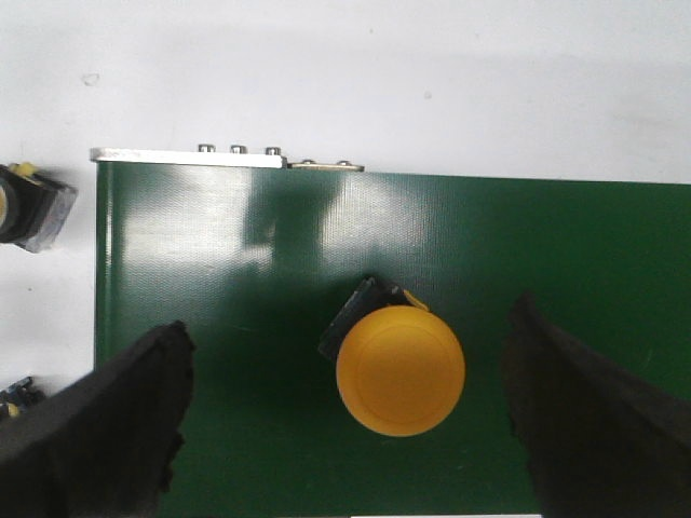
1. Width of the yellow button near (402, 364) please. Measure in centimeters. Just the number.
3.9
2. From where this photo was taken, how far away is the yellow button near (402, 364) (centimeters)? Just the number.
15.8
